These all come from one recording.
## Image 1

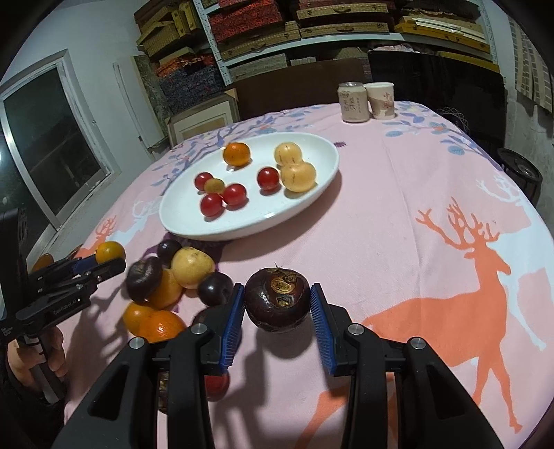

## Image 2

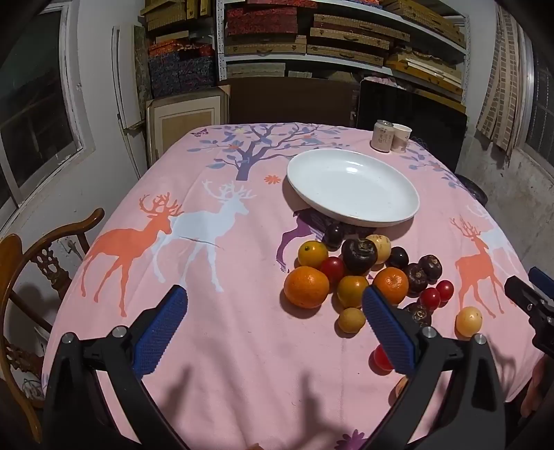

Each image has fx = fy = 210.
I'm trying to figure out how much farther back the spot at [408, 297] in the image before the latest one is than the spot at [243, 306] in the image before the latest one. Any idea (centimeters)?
2.2 centimeters

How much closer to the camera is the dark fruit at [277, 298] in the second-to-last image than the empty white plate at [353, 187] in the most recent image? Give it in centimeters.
28.5 centimeters

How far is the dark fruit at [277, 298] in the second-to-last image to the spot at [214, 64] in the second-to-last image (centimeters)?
167.3 centimeters

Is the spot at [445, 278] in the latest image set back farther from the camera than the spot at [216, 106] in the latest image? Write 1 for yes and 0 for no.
0

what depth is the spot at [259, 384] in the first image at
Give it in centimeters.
12.1 centimeters

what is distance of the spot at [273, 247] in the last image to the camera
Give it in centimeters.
28.8 centimeters

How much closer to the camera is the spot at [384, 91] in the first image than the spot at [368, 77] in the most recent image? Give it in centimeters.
76.9 centimeters

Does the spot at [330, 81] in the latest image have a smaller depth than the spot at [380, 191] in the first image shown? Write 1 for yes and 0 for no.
0

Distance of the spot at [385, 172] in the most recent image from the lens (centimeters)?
41.8 centimeters

